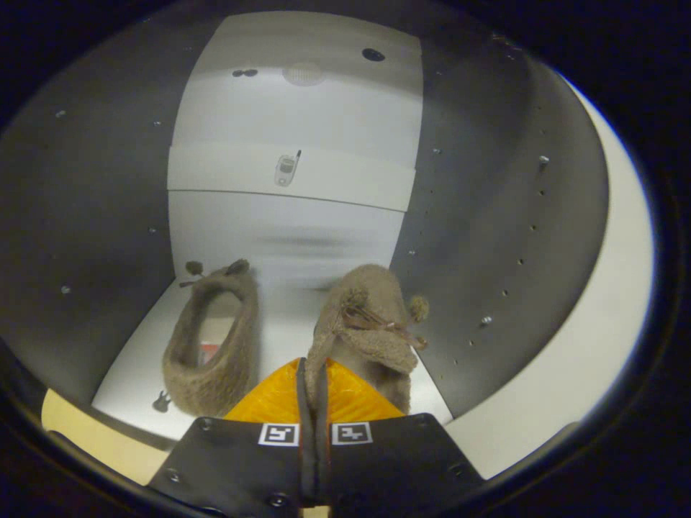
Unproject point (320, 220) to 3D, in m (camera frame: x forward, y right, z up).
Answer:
(0.314, -0.033, 0.060)

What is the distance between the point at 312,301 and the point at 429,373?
18.8 centimetres

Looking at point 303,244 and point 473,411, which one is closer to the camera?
point 473,411

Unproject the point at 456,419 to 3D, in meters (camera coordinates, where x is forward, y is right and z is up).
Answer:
(0.139, 0.104, -0.155)

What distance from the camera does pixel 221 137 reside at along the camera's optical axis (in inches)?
9.08

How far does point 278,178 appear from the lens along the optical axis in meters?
0.28

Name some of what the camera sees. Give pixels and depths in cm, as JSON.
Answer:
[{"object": "home-style shoe cabinet", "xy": [294, 216], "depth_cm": 30.3}]

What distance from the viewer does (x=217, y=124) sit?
0.723ft

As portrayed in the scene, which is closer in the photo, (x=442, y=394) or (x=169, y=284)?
(x=442, y=394)

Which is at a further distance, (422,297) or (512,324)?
(422,297)

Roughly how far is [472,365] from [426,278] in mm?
130

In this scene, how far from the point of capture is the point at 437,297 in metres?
0.24

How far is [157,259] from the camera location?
0.771 ft

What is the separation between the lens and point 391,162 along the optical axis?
299mm

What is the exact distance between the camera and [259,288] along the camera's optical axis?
12.86 inches

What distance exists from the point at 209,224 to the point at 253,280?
116 mm

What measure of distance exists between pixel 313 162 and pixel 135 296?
0.936ft

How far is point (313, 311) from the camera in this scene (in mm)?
296
